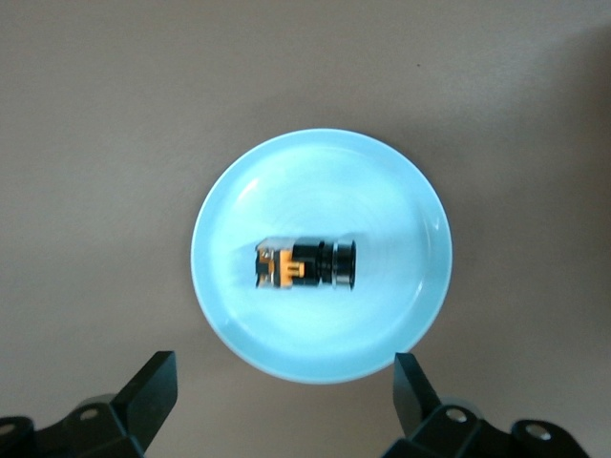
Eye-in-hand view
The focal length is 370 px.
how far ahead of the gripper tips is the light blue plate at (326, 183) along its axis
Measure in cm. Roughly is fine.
About 11cm.
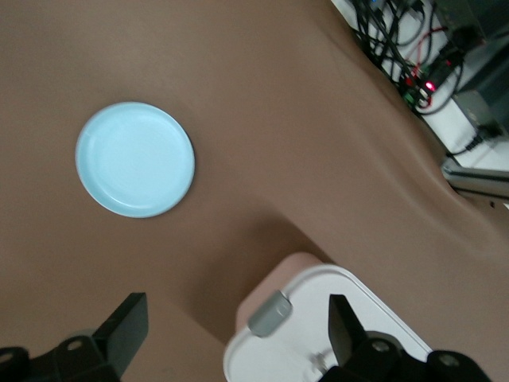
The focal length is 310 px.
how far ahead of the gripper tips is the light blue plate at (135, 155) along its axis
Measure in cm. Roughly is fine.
About 36cm.
